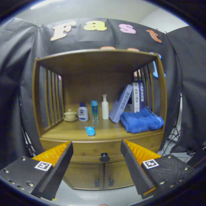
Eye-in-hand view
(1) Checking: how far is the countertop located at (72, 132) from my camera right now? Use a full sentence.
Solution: From the viewpoint of this photo, the countertop located at (72, 132) is 39.7cm away.
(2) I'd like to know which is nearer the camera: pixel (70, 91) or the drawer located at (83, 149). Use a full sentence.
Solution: Of pixel (70, 91) and the drawer located at (83, 149), nearest the camera position is the drawer located at (83, 149).
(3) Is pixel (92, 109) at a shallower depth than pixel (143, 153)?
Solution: nope
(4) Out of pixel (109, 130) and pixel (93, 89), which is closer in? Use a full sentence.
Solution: Pixel (109, 130) and pixel (93, 89) differ in depth, and the closer of them is pixel (109, 130).
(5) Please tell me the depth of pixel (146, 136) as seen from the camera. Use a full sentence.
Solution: The range from the camera to pixel (146, 136) is 32.5cm.
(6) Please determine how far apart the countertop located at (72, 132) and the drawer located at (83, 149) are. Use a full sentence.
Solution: The countertop located at (72, 132) and the drawer located at (83, 149) are 11.8cm apart.
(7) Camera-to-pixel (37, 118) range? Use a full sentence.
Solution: From the lens, pixel (37, 118) is about 32.5cm away.
